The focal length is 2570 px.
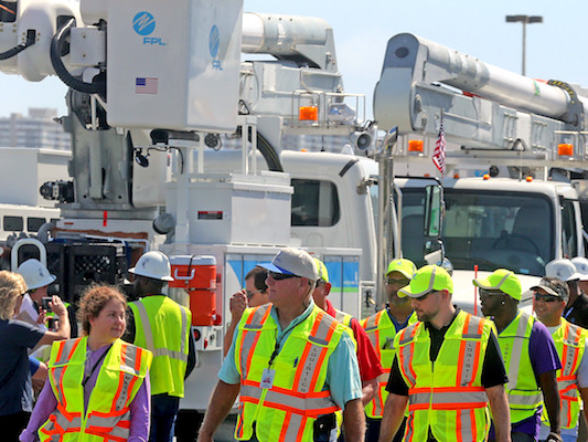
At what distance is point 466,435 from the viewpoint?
12253 mm

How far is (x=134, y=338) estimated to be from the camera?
15364 millimetres

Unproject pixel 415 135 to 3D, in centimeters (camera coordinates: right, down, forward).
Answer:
(130, -91, 2744)

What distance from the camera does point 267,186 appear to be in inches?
806

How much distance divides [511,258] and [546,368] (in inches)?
467

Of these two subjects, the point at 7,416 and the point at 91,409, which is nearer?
the point at 91,409

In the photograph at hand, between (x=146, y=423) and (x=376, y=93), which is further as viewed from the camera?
(x=376, y=93)

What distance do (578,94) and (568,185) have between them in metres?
8.76

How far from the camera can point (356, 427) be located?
438 inches

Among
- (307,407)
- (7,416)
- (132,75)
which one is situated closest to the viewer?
(307,407)

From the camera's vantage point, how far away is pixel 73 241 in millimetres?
20088

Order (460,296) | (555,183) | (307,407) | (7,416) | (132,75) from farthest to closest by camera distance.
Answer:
(555,183) > (460,296) > (132,75) > (7,416) > (307,407)

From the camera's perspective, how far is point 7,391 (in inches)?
536

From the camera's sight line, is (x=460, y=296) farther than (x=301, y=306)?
Yes

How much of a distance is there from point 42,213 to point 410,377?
14493 mm

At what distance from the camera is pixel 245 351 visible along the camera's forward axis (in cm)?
1148

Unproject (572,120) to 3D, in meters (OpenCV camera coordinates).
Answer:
(3.78, -1.36, 34.95)

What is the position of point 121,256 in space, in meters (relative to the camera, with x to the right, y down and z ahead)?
(-1.29, 0.27, 19.18)

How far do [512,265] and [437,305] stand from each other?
43.9 feet

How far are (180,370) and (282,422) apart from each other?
4.41 metres

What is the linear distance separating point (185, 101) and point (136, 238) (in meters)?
2.98

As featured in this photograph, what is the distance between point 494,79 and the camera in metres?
31.4

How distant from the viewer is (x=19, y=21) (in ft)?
66.8
